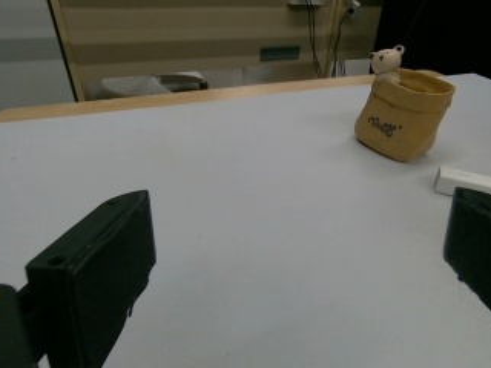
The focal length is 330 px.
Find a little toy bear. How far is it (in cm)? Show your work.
Pixel: (385, 57)
Endpoints: (369, 59), (400, 64)
Span in the image = sqrt((400 - 369)^2 + (64 - 59)^2) = 31 px
True span: about 2.9 cm
Distance from the camera = focal length * true span / span in the image = 330 * 2.9 / 31 = 30.9 cm
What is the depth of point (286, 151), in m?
0.355
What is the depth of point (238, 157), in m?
0.339
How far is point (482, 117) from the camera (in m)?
0.470
